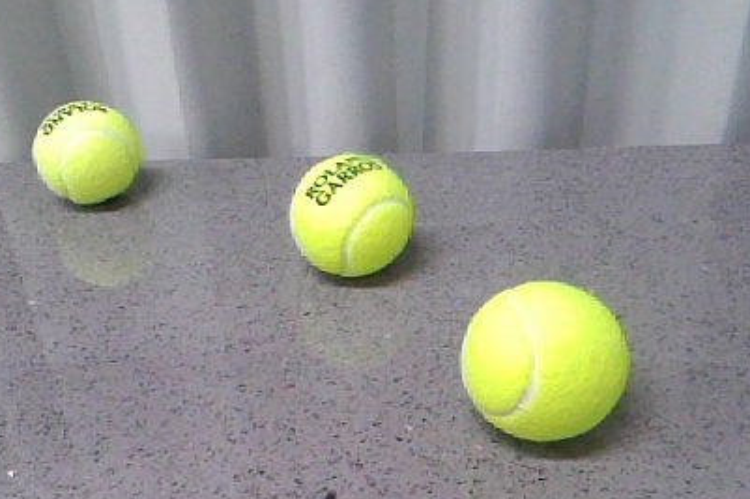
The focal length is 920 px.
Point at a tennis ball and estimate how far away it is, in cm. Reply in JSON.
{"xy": [545, 356], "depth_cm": 35.7}
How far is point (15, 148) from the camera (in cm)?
71.0
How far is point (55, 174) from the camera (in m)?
0.598
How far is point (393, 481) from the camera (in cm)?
37.9
